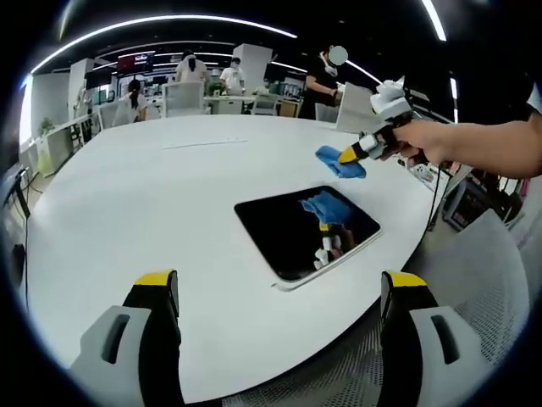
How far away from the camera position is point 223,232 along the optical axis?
24.8 cm

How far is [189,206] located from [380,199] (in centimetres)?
44.0

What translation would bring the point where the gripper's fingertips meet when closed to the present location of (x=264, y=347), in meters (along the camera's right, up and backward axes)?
(-0.012, -0.089, -0.008)

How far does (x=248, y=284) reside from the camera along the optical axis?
0.190 meters

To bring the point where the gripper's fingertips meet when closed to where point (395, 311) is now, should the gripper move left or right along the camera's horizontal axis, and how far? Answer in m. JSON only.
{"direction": "right", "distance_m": 0.060}

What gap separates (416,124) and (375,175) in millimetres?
368

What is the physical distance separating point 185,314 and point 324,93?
1.853 m

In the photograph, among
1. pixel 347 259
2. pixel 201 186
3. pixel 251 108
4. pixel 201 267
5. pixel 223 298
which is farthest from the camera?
pixel 251 108

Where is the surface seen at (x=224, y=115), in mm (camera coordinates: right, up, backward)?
(-350, 561, -1012)

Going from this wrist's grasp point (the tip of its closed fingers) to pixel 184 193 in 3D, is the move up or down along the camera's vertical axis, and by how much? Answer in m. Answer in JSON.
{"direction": "up", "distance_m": 0.069}

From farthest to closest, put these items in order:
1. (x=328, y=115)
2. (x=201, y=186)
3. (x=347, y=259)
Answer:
(x=328, y=115)
(x=201, y=186)
(x=347, y=259)

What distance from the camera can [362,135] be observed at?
0.838 meters

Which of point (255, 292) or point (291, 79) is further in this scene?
point (291, 79)

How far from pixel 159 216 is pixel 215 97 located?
299.1 cm

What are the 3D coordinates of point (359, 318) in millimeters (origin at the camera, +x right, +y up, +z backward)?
(95, -137, -167)

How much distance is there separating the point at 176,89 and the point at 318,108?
140.2 cm

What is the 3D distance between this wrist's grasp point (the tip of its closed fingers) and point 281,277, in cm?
8.6

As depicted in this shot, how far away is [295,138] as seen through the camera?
0.750 meters

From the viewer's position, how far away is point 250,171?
0.414m

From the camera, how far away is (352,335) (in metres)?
0.149

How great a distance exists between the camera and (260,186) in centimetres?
36.6

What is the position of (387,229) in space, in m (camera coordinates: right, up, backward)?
(0.222, -0.053, -0.319)

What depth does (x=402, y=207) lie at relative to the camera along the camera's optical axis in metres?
0.412

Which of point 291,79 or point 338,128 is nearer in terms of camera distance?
point 338,128

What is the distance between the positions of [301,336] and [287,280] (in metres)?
0.071

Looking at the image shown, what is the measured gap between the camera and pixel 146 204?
25.9 cm

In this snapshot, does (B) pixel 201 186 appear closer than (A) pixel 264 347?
No
